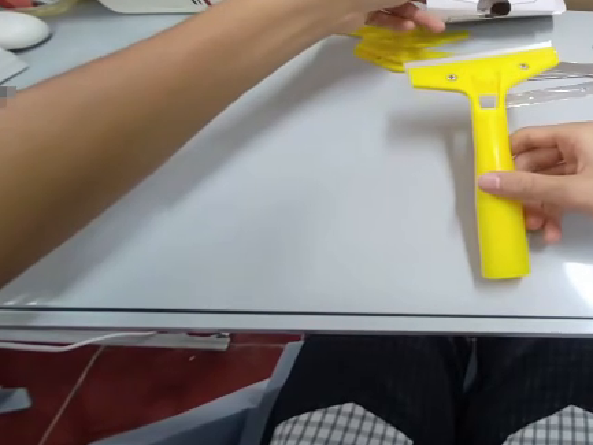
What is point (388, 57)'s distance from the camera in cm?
35.9

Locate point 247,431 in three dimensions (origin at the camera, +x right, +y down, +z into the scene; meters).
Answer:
(-0.031, 0.307, 0.670)

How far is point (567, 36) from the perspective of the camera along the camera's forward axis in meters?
0.317

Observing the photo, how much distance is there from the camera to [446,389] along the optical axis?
55.7 cm

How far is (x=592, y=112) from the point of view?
276mm

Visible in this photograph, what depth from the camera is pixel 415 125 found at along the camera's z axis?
32.5 cm

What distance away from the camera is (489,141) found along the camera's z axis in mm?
245

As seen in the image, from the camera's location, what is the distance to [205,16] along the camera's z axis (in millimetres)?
248

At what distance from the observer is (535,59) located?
0.757 ft

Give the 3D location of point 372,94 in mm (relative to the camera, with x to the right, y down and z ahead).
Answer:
(49, -131, 349)

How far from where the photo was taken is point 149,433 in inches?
22.26
